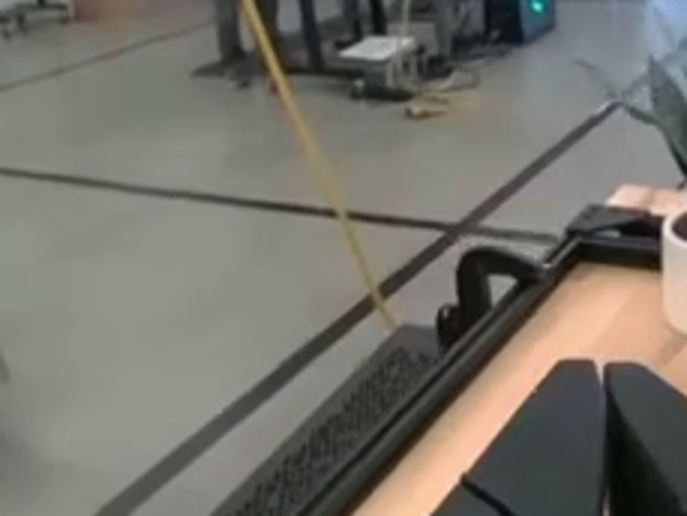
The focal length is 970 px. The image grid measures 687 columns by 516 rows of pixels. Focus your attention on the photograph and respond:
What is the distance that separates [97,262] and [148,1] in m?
3.513

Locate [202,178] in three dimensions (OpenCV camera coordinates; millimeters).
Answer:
(-528, -312, 3944)

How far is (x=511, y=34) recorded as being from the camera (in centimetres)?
510.2

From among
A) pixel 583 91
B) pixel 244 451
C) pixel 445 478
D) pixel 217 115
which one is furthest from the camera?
pixel 217 115

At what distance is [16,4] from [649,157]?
4575 mm

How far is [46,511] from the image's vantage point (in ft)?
7.084

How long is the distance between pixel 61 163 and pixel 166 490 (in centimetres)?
255.7

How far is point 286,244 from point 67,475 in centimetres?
117.9

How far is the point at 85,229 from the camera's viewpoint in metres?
3.646

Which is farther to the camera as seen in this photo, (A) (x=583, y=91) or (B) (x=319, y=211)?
(A) (x=583, y=91)

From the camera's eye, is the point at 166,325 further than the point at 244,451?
Yes

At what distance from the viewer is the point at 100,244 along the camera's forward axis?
3.477 m

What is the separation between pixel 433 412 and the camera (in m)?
0.647

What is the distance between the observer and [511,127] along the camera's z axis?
3.991 meters

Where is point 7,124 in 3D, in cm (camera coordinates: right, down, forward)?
(-160.7, -65.7, 509.8)

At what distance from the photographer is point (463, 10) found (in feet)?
16.481

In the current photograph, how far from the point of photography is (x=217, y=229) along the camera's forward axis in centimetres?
346.5

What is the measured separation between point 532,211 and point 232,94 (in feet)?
7.460

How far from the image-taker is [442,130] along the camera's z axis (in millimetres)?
4076

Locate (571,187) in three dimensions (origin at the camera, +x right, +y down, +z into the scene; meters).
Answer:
(0.802, -0.248, 3.330)

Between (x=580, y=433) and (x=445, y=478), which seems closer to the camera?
(x=580, y=433)

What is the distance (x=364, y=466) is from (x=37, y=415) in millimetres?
2085

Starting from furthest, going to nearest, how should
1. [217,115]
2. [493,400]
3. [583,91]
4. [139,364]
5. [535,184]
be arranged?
1. [217,115]
2. [583,91]
3. [535,184]
4. [139,364]
5. [493,400]
